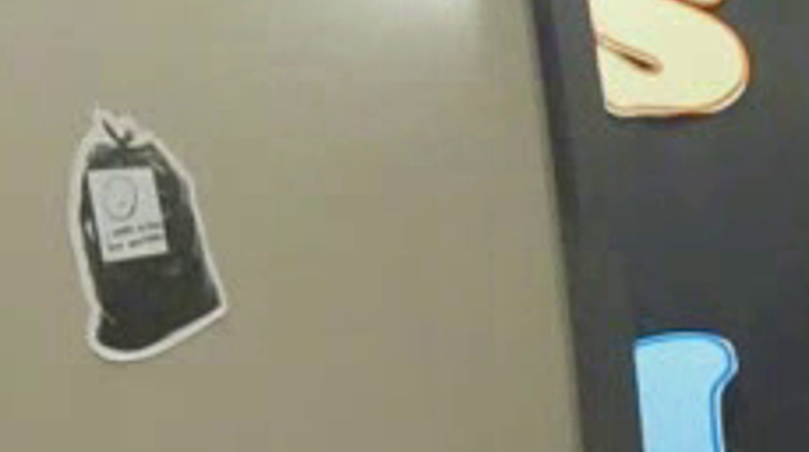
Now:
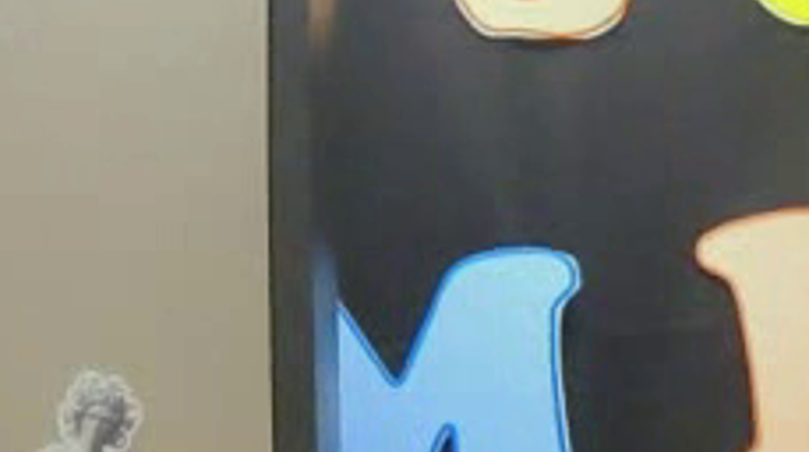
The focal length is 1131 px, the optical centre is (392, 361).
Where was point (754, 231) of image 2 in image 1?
out of view
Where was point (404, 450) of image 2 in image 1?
out of view
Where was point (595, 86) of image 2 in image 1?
[725, 160]
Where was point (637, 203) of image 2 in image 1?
[779, 277]
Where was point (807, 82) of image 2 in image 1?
out of view
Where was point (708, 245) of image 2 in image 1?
out of view
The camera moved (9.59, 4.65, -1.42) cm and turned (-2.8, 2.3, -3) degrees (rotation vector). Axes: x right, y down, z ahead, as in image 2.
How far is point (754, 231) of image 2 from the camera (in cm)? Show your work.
In image 1: out of view, so can't triangulate
Estimated depth ≈ 99.8 cm
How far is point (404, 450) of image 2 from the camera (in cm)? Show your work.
In image 1: out of view, so can't triangulate
Estimated depth ≈ 94.8 cm
